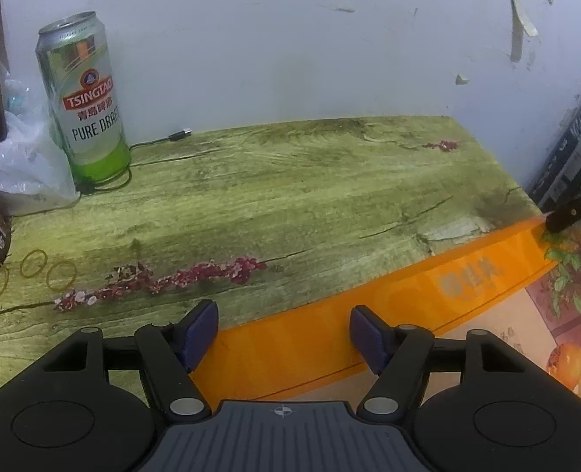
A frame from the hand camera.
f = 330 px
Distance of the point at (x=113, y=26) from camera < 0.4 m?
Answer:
yes
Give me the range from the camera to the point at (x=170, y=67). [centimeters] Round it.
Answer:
Depth: 28 cm.
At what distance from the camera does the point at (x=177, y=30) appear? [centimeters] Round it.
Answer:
About 26 cm.
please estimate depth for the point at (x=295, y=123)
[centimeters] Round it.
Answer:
39 cm, roughly.
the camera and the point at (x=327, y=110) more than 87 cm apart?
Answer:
no
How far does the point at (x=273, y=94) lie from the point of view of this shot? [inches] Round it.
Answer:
It's roughly 14 in from the lens.
